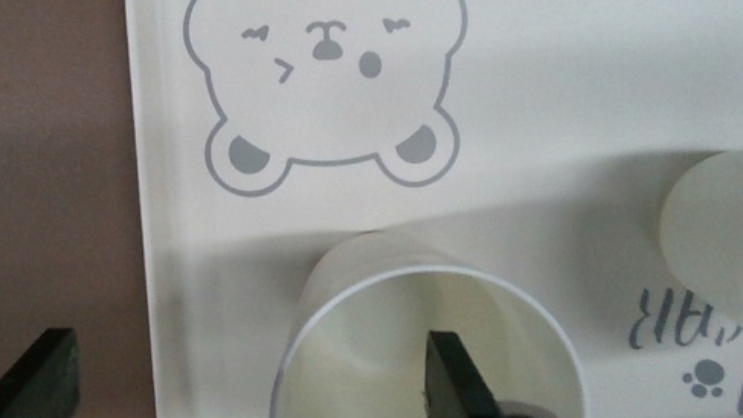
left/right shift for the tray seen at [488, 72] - 84 millimeters right
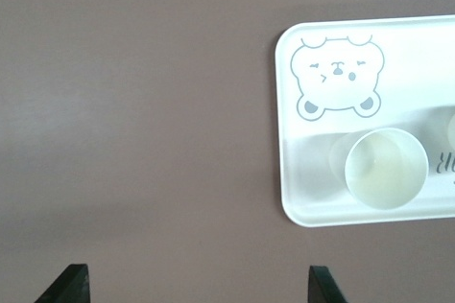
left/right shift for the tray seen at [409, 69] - 216 millimeters right
